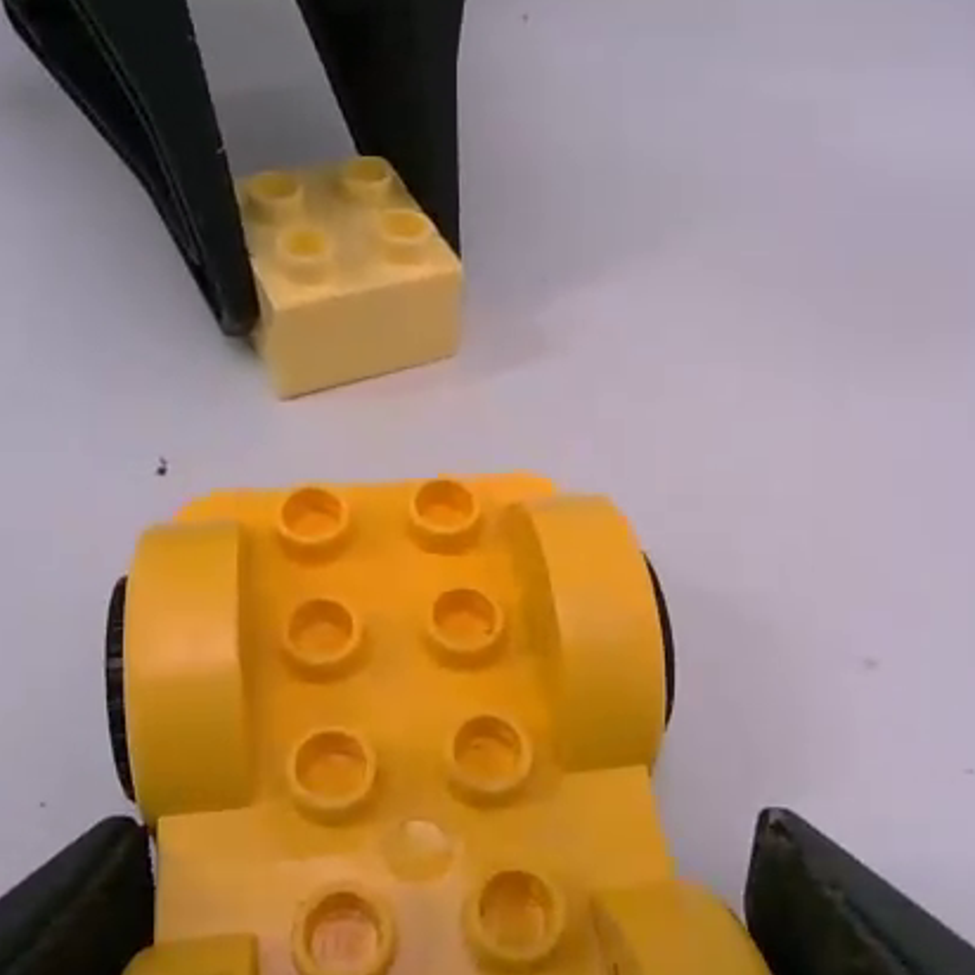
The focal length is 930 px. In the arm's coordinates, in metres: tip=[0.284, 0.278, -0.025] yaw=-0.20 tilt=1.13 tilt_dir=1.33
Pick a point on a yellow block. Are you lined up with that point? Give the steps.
Yellow block: at (356, 273)
Going straight down, the gripper lands at: (447, 867)
Offset right in the picture ≈ -0.014 m
Offset up in the picture ≈ 0.090 m
Picture right, in the arm's axes = (cos(yaw), sin(yaw)) = (cos(-0.20), sin(-0.20)) = (0.980, -0.199)
Picture up, in the arm's axes = (-sin(yaw), cos(yaw)) = (0.199, 0.980)
Move = offset right * picture right + offset up * picture up = -0.014 * (0.980, -0.199) + 0.090 * (0.199, 0.980) = (0.004, 0.091) m
Target = tip + move = (0.284, 0.278) + (0.004, 0.091) = (0.288, 0.369) m
Length of the move = sqrt(0.004^2 + 0.091^2) = 0.091 m
Lined up (within 0.02 m)? 0.091 >= 0.02, so no
